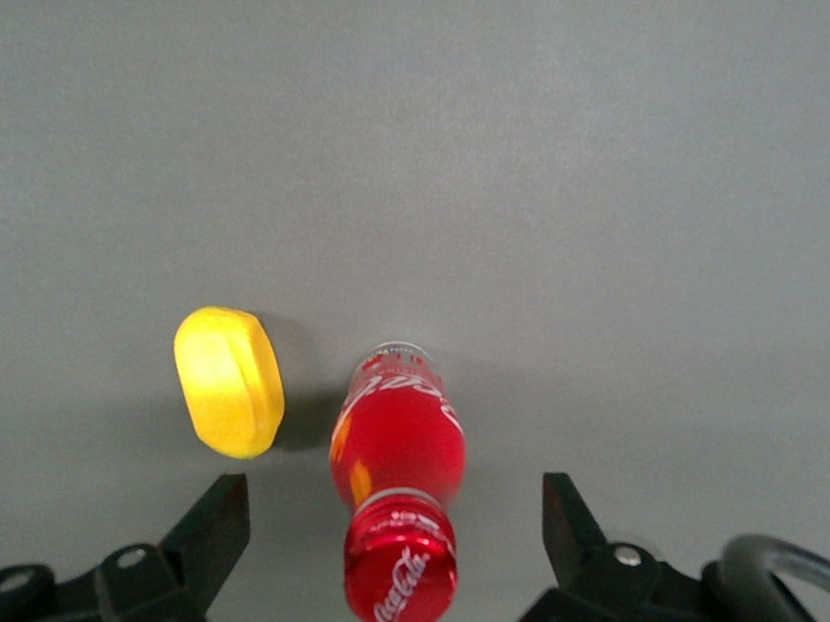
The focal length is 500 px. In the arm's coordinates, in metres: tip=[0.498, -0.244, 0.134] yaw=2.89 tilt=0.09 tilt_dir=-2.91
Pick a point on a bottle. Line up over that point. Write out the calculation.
Bottle: pixel (396, 456)
Spot straight below the gripper: (389, 483)
Error right in the picture: about 0.002 m
Error up in the picture: about 0.011 m
Picture right, in the arm's axes = (cos(yaw), sin(yaw)) = (cos(2.89), sin(2.89)) = (-0.969, 0.249)
Picture up, in the arm's axes = (-sin(yaw), cos(yaw)) = (-0.249, -0.969)
Move = error right * picture right + error up * picture up = 0.002 * (-0.969, 0.249) + 0.011 * (-0.249, -0.969) = (-0.005, -0.010) m
New position = tip + move = (0.498, -0.244) + (-0.005, -0.010) = (0.493, -0.254) m
Length of the move = sqrt((-0.005)^2 + (-0.010)^2) = 0.011 m
Already lined up (within 0.02 m)? 0.011 < 0.02, so yes
